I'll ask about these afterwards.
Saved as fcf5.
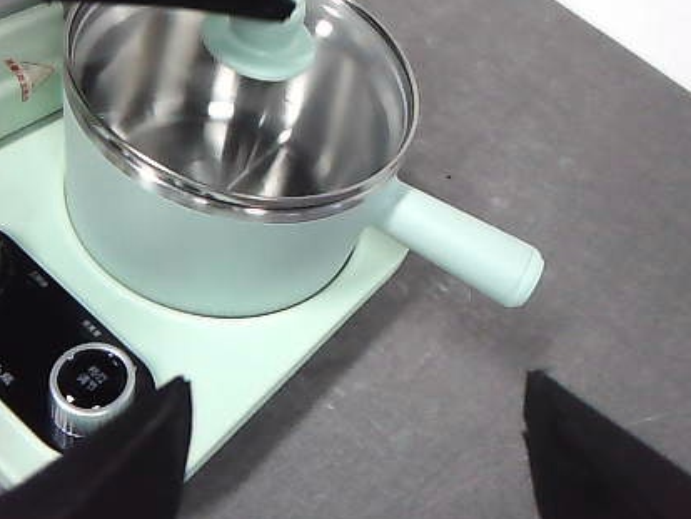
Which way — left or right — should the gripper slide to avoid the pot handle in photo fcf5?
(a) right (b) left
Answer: b
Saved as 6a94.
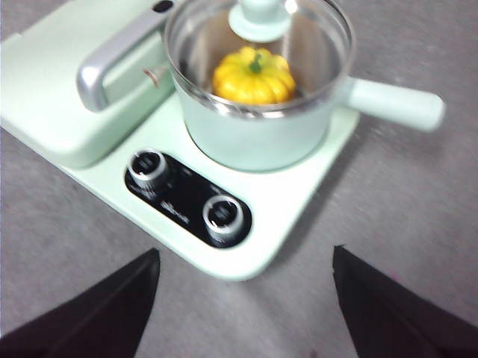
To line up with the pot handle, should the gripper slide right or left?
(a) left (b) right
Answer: b
